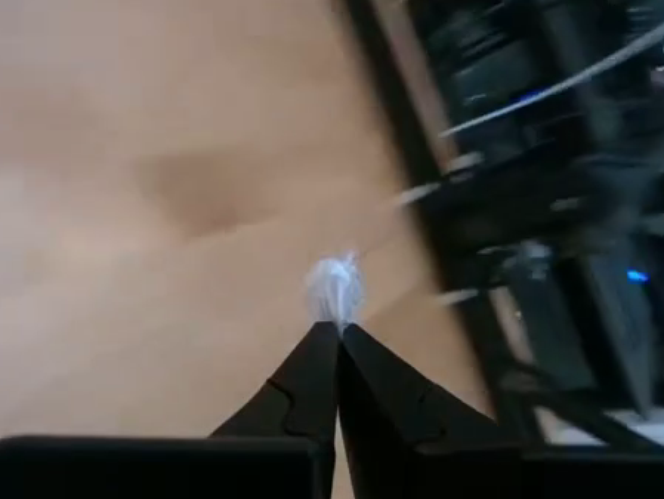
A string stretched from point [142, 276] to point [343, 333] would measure 14 cm.
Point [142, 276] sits 21 cm from the camera.
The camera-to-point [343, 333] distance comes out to 10 cm.
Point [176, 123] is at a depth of 25 cm.
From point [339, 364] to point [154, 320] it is 15 cm.
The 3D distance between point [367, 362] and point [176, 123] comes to 21 cm.
